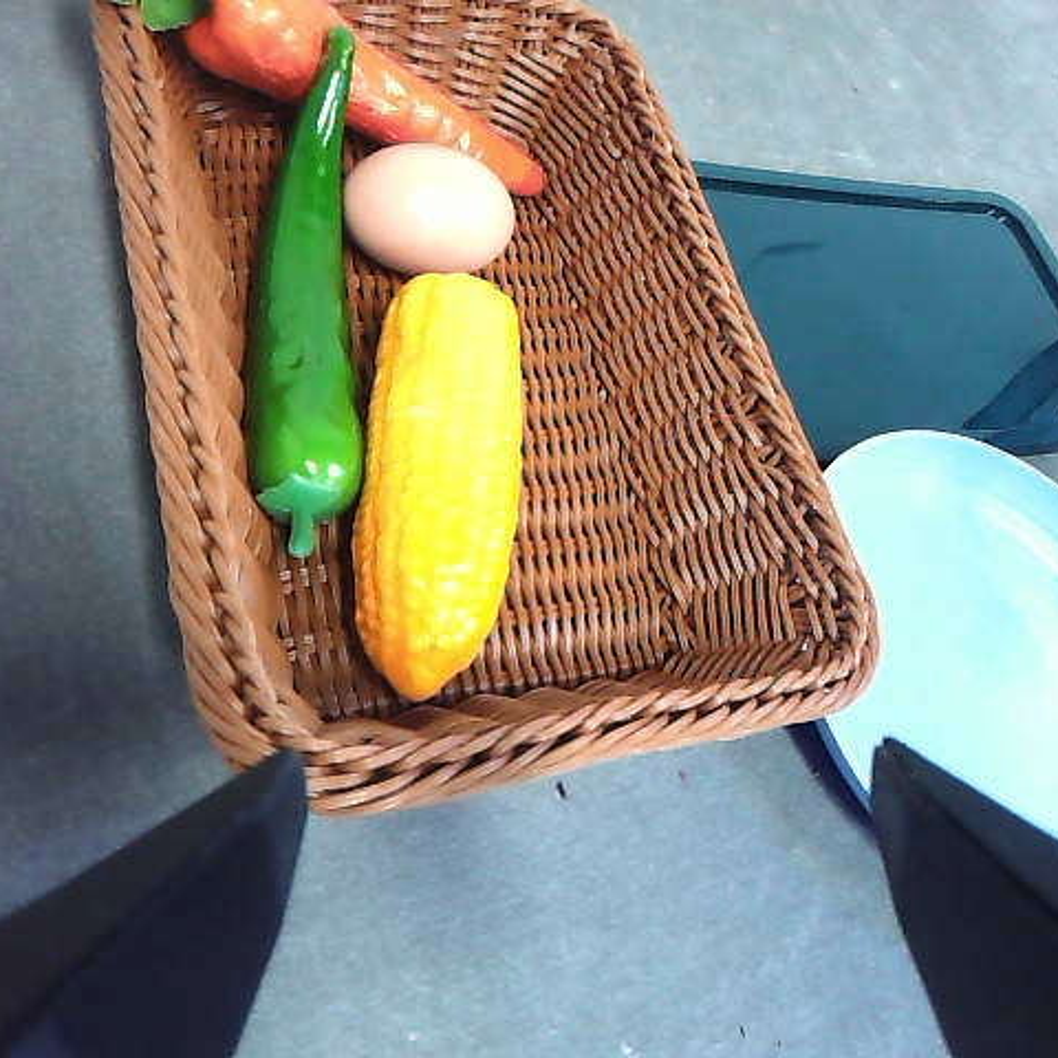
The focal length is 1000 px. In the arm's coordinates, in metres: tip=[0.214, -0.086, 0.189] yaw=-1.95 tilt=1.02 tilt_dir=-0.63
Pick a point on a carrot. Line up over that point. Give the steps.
Carrot: pixel (314, 54)
Where the gripper would land: (344, 1018)
Offset right in the picture ≈ -0.062 m
Offset up in the picture ≈ 0.272 m
Picture right, in the arm's axes = (cos(yaw), sin(yaw)) = (cos(-1.95), sin(-1.95)) = (-0.370, -0.929)
Picture up, in the arm's axes = (-sin(yaw), cos(yaw)) = (0.929, -0.370)
Move = offset right × picture right + offset up × picture up = -0.062 × (-0.370, -0.929) + 0.272 × (0.929, -0.370) = (0.276, -0.043) m
Goal = tip + move = (0.214, -0.086) + (0.276, -0.043) = (0.490, -0.129) m
Length of the move = √(0.276² + (-0.043)²) = 0.279 m
Lined up to begin with (within 0.02 m)? 0.279 ≥ 0.02, so no
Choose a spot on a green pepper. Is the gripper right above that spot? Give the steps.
Green pepper: pixel (305, 331)
Where the gripper would land: (344, 1018)
Offset right in the picture ≈ -0.046 m
Offset up in the picture ≈ 0.175 m
Picture right, in the arm's axes = (cos(yaw), sin(yaw)) = (cos(-1.95), sin(-1.95)) = (-0.370, -0.929)
Picture up, in the arm's axes = (-sin(yaw), cos(yaw)) = (0.929, -0.370)
Move = offset right × picture right + offset up × picture up = -0.046 × (-0.370, -0.929) + 0.175 × (0.929, -0.370) = (0.180, -0.022) m
Goal = tip + move = (0.214, -0.086) + (0.180, -0.022) = (0.394, -0.108) m
Length of the move = √(0.180² + (-0.022)²) = 0.181 m
Lined up (within 0.02 m)? 0.181 ≥ 0.02, so no
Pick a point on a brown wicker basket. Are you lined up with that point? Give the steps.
Brown wicker basket: pixel (719, 532)
Where the gripper would land: (344, 1018)
Offset right in the picture ≈ 0.097 m
Offset up in the picture ≈ 0.148 m
Picture right, in the arm's axes = (cos(yaw), sin(yaw)) = (cos(-1.95), sin(-1.95)) = (-0.370, -0.929)
Picture up, in the arm's axes = (-sin(yaw), cos(yaw)) = (0.929, -0.370)
Move = offset right × picture right + offset up × picture up = 0.097 × (-0.370, -0.929) + 0.148 × (0.929, -0.370) = (0.102, -0.145) m
Goal = tip + move = (0.214, -0.086) + (0.102, -0.145) = (0.316, -0.231) m
Length of the move = √(0.102² + (-0.145)²) = 0.177 m
Lined up (within 0.02 m)? 0.177 ≥ 0.02, so no
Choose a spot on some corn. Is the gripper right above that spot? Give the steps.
Corn: pixel (439, 508)
Where the gripper would land: (344, 1018)
Offset right in the picture ≈ -0.002 m
Offset up in the picture ≈ 0.119 m
Picture right, in the arm's axes = (cos(yaw), sin(yaw)) = (cos(-1.95), sin(-1.95)) = (-0.370, -0.929)
Picture up, in the arm's axes = (-sin(yaw), cos(yaw)) = (0.929, -0.370)
Move = offset right × picture right + offset up × picture up = -0.002 × (-0.370, -0.929) + 0.119 × (0.929, -0.370) = (0.111, -0.042) m
Goal = tip + move = (0.214, -0.086) + (0.111, -0.042) = (0.325, -0.128) m
Length of the move = √(0.111² + (-0.042)²) = 0.119 m
Lined up (within 0.02 m)? 0.119 ≥ 0.02, so no
